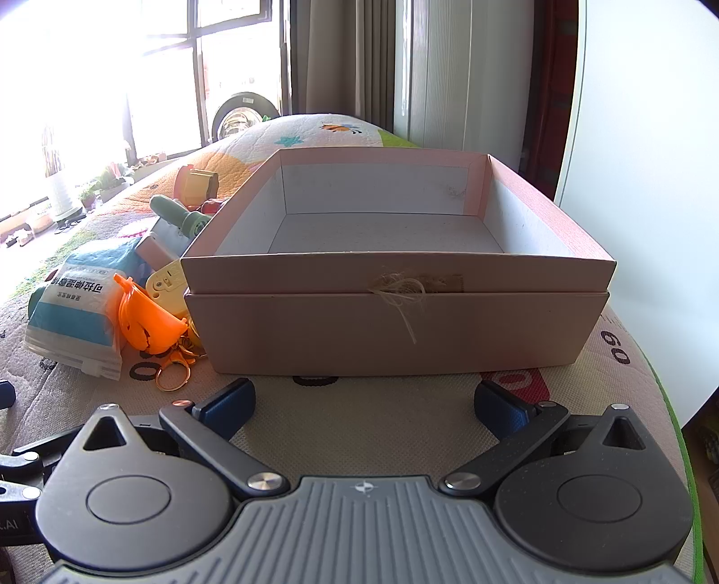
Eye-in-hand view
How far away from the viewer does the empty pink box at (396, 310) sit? Around 124 millimetres
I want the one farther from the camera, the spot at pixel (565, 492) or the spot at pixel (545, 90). The spot at pixel (545, 90)
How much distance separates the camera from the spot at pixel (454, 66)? Around 563 millimetres
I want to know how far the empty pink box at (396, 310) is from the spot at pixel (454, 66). Around 692 millimetres
